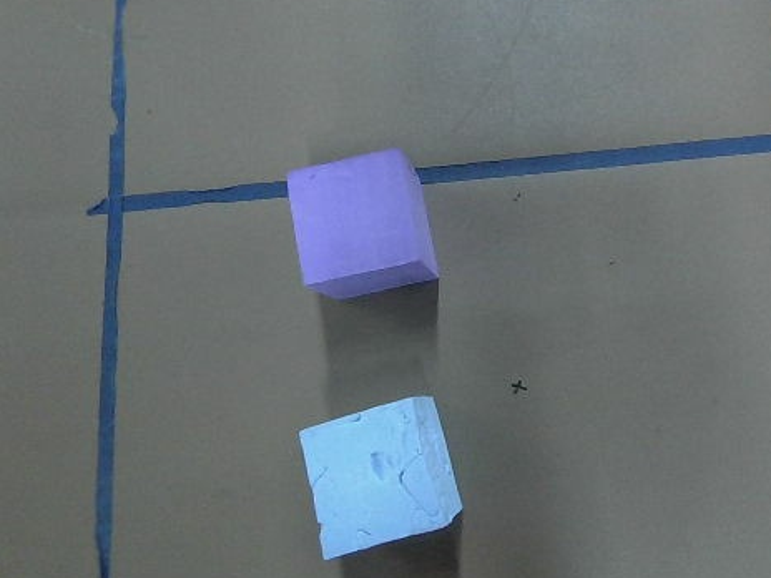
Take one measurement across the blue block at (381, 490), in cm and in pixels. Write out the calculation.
Physical span ≈ 6.1 cm
Opposite edges: (361, 411), (395, 540)
Span in pixels = √((395 − 361)² + (540 − 411)²) = 133 px
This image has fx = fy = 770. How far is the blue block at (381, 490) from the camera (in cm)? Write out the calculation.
Distance from the camera = focal length × physical span ÷ span in pixels = 770 × 6.1 ÷ 133 = 35.3 cm
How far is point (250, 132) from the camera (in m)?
0.460
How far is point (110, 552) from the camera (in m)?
0.424
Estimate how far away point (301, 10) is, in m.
0.472
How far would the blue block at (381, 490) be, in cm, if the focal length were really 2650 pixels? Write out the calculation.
Distance from the camera = focal length × physical span ÷ span in pixels = 2650 × 6.1 ÷ 133 = 121.5 cm
